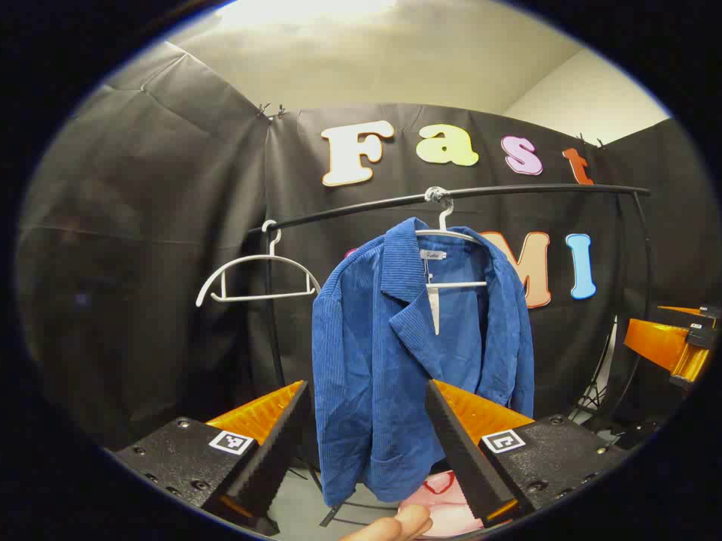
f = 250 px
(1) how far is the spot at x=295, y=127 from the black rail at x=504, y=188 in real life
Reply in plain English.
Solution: Taking depth into account, the black rail at x=504, y=188 and the spot at x=295, y=127 are 837 millimetres apart.
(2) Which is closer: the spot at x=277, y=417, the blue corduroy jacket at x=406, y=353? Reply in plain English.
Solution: Depth-wise, of the spot at x=277, y=417 and the blue corduroy jacket at x=406, y=353, the nearer is the spot at x=277, y=417.
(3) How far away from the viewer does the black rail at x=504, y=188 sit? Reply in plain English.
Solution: Looking through the camera, the black rail at x=504, y=188 is about 324 millimetres away.
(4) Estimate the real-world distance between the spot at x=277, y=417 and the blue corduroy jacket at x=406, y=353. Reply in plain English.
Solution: Going straight from the spot at x=277, y=417 to the blue corduroy jacket at x=406, y=353 covers 232 millimetres.
